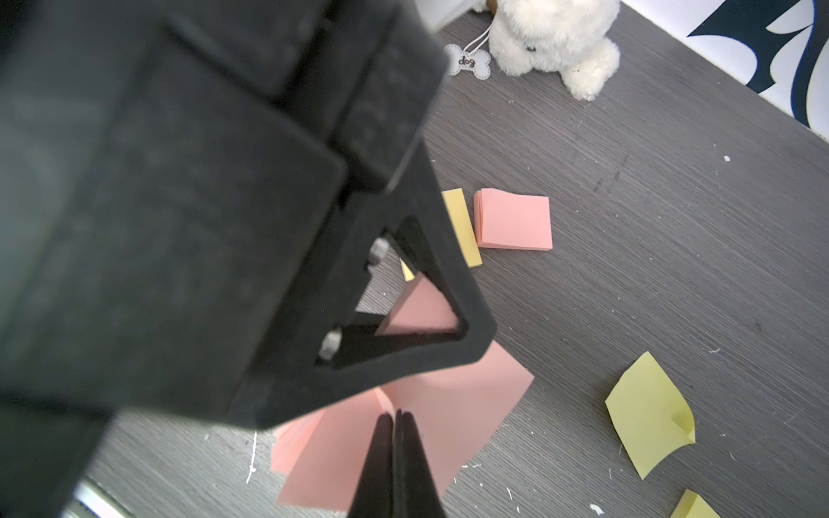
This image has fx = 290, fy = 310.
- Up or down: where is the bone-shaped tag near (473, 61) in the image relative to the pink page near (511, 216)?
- Up.
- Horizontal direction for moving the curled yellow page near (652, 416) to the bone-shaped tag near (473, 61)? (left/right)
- Left.
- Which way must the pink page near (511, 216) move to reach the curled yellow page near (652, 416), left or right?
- Right.
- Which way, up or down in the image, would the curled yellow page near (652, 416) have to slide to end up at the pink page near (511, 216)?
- Up.
